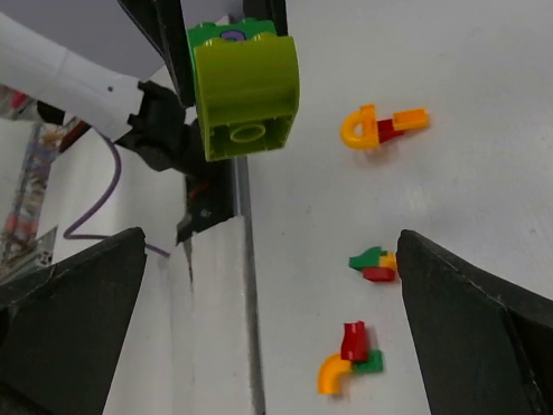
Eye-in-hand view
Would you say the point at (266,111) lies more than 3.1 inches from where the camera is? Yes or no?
yes
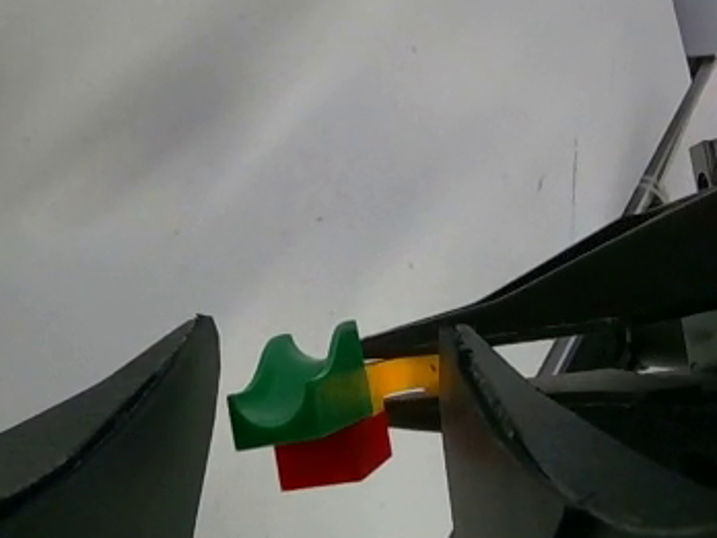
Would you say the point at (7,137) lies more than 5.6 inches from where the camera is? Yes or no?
yes
